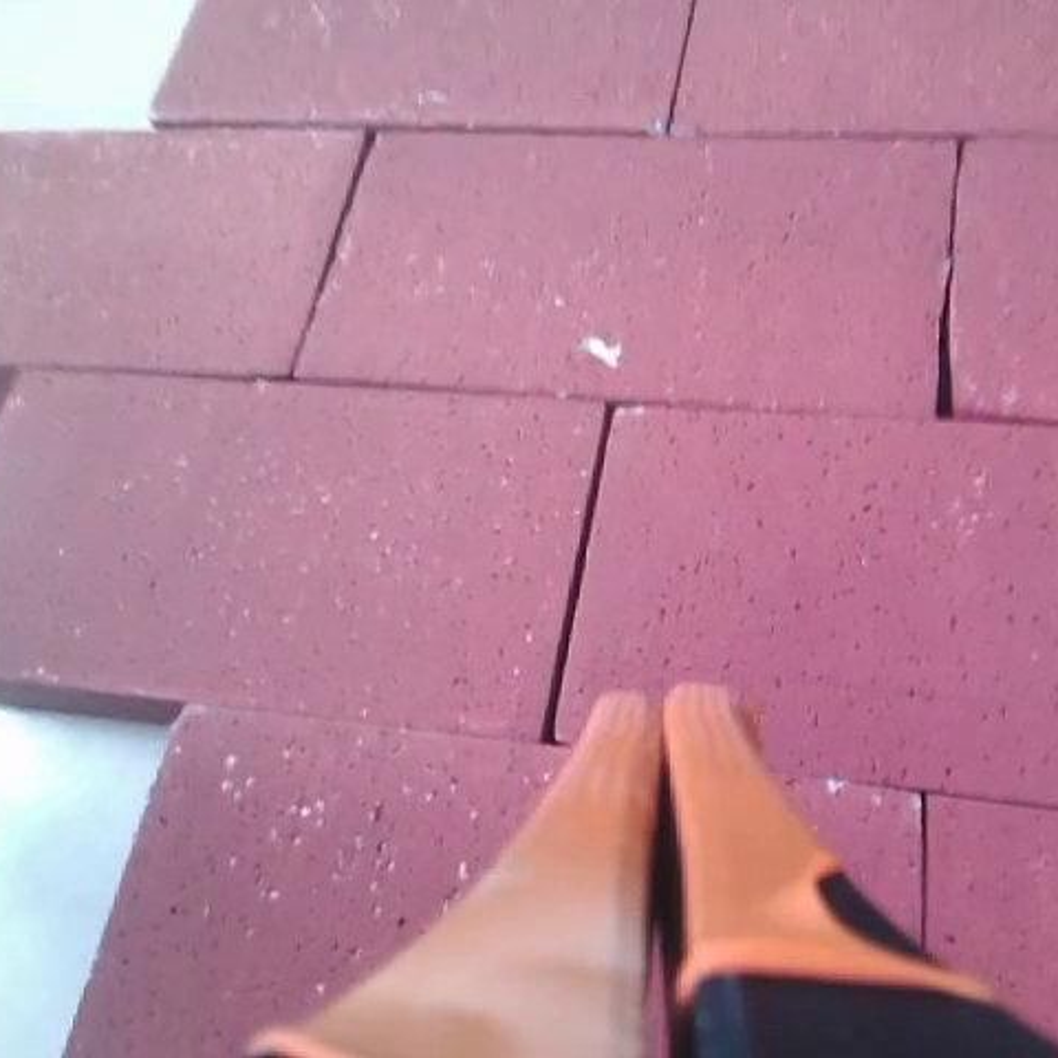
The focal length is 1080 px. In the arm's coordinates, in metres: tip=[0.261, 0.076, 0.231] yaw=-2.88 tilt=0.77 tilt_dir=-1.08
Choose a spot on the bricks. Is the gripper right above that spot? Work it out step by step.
Bricks: pixel (942, 587)
Where the gripper would land: (806, 872)
Error right in the image ≈ 0.044 m
Error up in the image ≈ 0.082 m
Image right, in the arm's axes = (cos(yaw), sin(yaw)) = (cos(-2.88), sin(-2.88)) = (-0.966, -0.259)
Image up, in the arm's axes = (-sin(yaw), cos(yaw)) = (0.259, -0.966)
Move = error right × image right + error up × image up = 0.044 × (-0.966, -0.259) + 0.082 × (0.259, -0.966) = (-0.021, -0.091) m
New position = tip + move = (0.261, 0.076) + (-0.021, -0.091) = (0.240, -0.015) m
Length of the move = √((-0.021)² + (-0.091)²) = 0.093 m
Lined up (within 0.02 m)? 0.093 ≥ 0.02, so no
